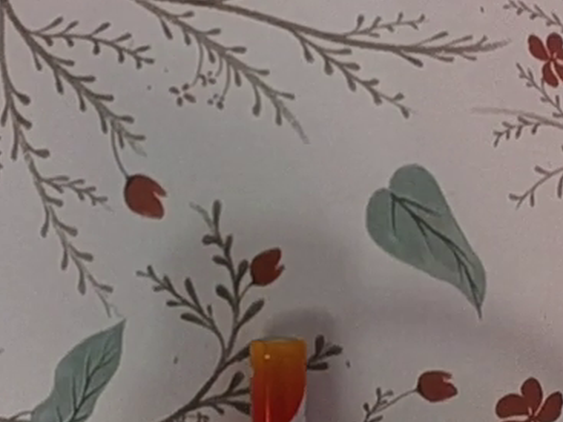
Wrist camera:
Operator: What distance separates the red battery seen at <276, 416> from the camera? Give it in millimetres.
Robot: About 86 millimeters.
Operator: How far apart are the red battery seen at <276, 416> and the surface at <372, 258> in real space, point to point? Give it in millimetres.
Robot: About 35 millimeters.
Operator: Please give distance of the surface at <520, 189> from the surface at <260, 335>. Give it in millimetres.
Robot: About 62 millimeters.
Operator: Distance from the surface at <520, 249> to the surface at <540, 155>? Give it in millimetres.
Robot: About 21 millimeters.
